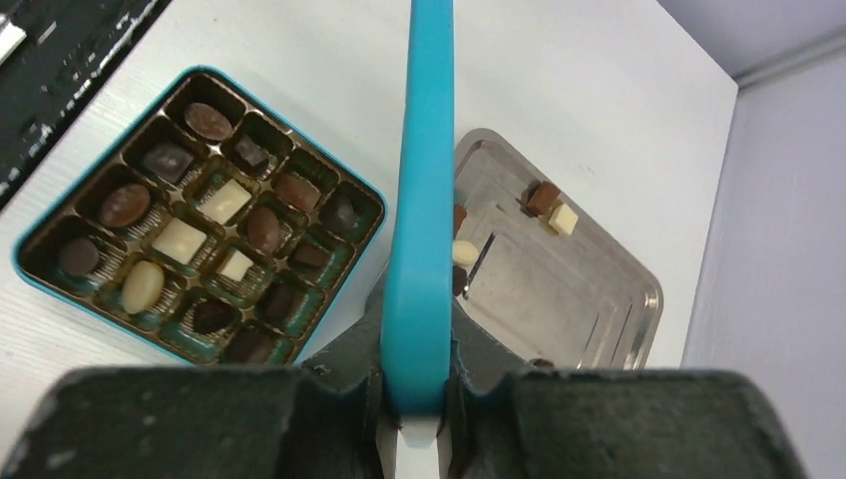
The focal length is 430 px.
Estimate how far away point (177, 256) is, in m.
0.318
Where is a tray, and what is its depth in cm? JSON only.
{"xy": [262, 334], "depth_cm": 33.2}
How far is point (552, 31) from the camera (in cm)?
54.4
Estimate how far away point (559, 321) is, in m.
0.492
